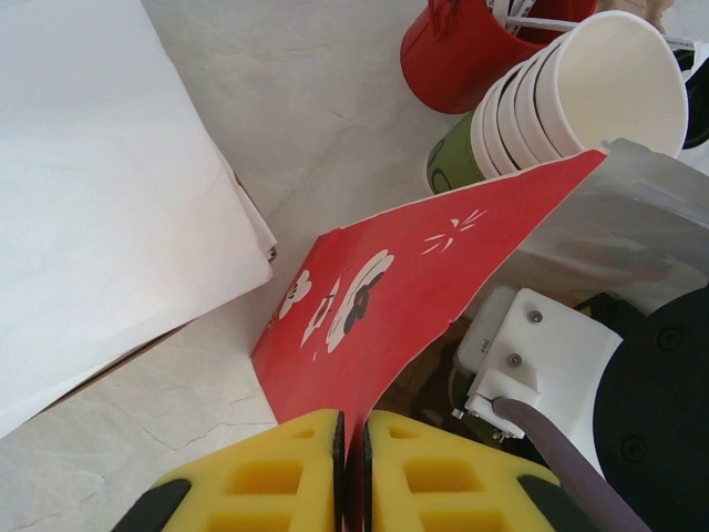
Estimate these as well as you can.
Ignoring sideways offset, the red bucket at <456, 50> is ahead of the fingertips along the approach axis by 27.5 centimetres.
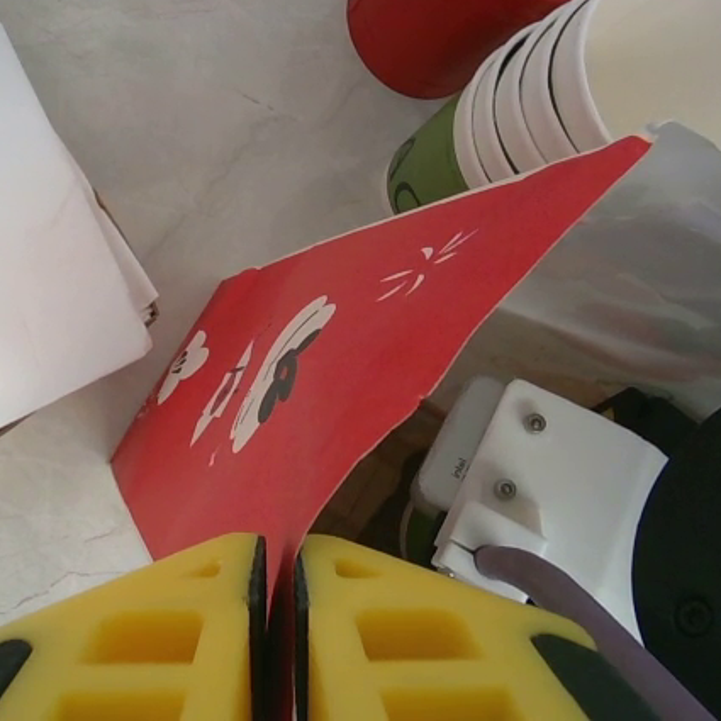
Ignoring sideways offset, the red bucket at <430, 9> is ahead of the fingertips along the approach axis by 27.8 centimetres.
